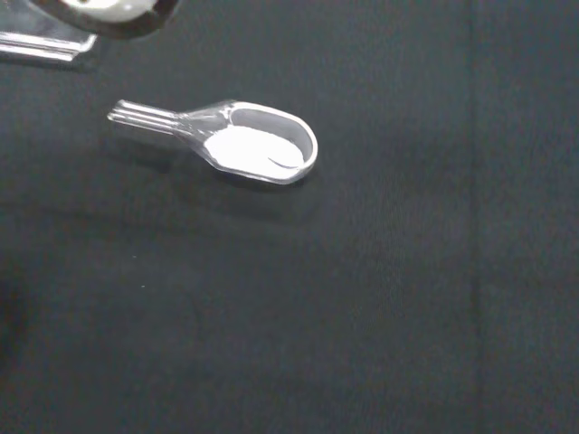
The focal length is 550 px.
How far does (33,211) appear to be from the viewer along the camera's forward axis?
26.1 centimetres

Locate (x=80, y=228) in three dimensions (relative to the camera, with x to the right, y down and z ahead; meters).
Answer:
(-0.098, 0.005, 0.259)

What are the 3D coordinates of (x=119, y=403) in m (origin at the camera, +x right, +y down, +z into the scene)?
(-0.068, 0.074, 0.221)

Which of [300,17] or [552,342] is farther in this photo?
[300,17]

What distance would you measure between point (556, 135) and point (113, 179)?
238mm

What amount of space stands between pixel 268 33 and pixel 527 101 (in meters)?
0.156

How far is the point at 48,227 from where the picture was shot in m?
0.258

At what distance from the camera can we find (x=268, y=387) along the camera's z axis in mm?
228

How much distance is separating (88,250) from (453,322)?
0.551 feet

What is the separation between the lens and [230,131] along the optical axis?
0.916 ft

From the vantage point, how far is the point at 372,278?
0.839ft

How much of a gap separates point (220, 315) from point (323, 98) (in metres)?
0.139

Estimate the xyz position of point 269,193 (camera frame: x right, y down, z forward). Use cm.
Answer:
(-1.1, -1.2, 27.5)

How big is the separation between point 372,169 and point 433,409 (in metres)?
0.121

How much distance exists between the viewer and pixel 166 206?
0.267 meters

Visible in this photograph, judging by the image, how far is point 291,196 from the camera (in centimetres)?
27.5

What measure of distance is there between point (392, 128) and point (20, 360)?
0.690 ft

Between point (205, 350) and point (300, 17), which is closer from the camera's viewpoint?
point (205, 350)

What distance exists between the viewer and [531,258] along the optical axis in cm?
26.8

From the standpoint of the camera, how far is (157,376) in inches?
8.93
